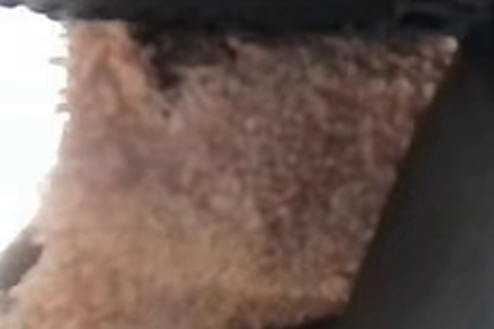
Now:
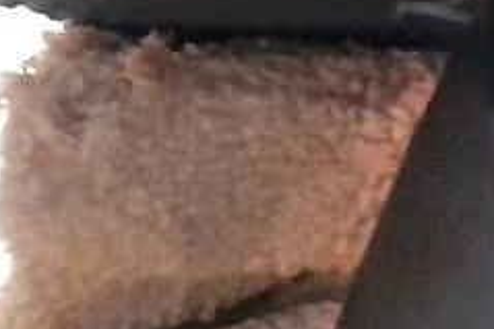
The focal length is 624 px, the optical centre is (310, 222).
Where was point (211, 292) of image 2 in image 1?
[252, 321]
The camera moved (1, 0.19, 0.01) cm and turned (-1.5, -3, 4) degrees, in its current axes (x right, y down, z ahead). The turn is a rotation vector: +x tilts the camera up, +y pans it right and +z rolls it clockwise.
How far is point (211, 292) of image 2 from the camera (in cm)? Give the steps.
Match in image 1: (252, 321)
Lens distortion: small
With the camera's turn undone = (252, 321) rotated by (1.5, 3, -4) degrees = (291, 307)
Disparity in x = 291 − 211 = 80 px
Pixels from centre = 291 − 310 = -19 px
Depth = (focal length × move right − pixels from centre × move ahead) / disparity = (624 × 1 − (-19) × 0.01) / 80 = (624 − (-0.19)) / 80 = 624.19 / 80 = 7.8 cm
